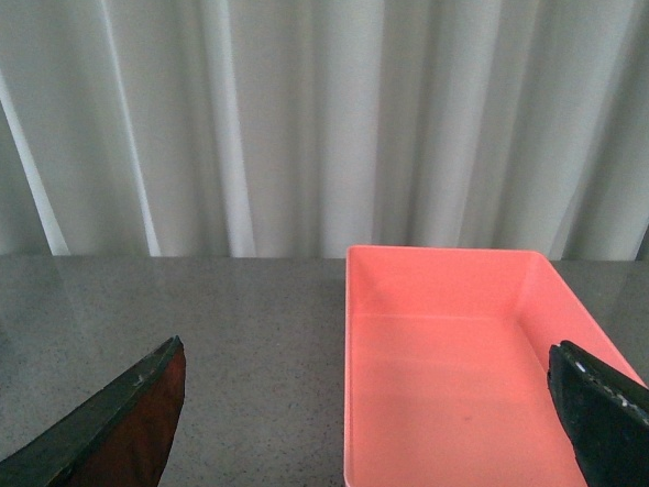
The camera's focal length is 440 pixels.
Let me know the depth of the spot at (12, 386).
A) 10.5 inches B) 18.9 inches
B
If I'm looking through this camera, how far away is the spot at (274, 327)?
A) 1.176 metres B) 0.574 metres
B
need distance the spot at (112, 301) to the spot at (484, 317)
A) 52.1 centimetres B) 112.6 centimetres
A
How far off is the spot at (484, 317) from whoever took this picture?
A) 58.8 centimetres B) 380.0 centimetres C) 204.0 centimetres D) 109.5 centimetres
A
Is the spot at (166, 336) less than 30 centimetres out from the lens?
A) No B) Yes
A
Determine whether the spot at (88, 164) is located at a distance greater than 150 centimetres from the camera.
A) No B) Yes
A
